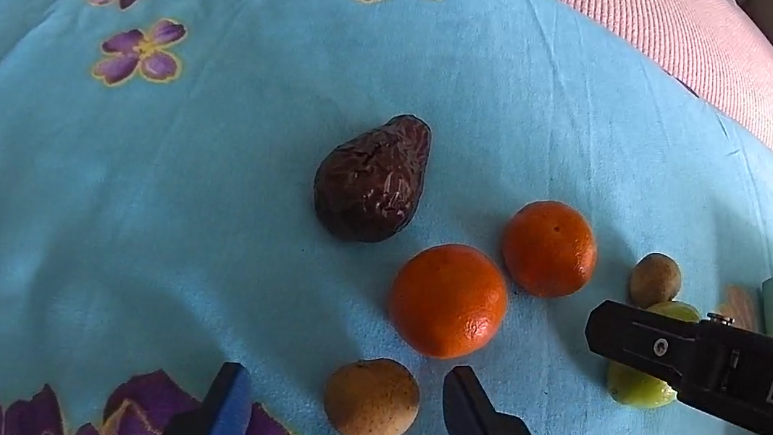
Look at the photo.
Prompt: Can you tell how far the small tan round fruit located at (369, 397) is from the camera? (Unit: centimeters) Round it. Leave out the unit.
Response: 11

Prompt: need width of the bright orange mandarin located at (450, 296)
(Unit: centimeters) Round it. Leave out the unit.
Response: 4

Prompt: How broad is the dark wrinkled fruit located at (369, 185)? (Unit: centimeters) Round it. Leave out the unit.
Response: 3

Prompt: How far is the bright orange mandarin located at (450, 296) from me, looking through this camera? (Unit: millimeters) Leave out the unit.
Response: 122

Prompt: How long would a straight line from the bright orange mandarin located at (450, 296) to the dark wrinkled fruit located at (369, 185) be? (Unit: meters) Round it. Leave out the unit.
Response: 0.04

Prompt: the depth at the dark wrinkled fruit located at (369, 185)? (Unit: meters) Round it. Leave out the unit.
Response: 0.13

